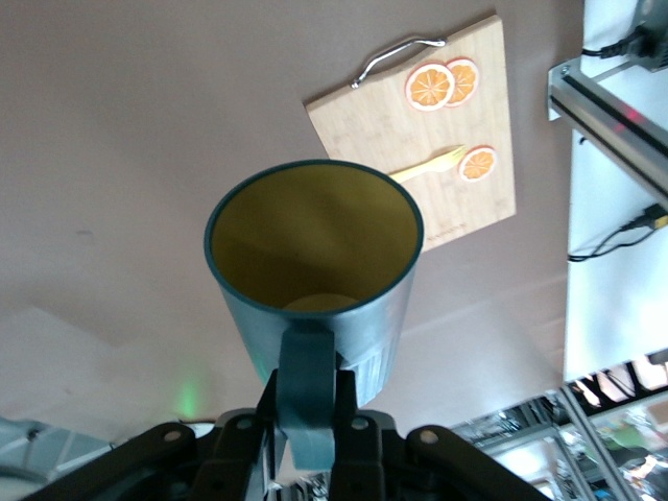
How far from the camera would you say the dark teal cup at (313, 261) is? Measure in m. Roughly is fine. 0.19
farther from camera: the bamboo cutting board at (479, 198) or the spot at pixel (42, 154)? bamboo cutting board at (479, 198)
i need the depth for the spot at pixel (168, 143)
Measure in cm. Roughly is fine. 48
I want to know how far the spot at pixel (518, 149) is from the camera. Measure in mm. 595
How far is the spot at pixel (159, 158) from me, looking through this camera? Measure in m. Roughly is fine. 0.50
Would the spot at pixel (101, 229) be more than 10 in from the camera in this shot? Yes
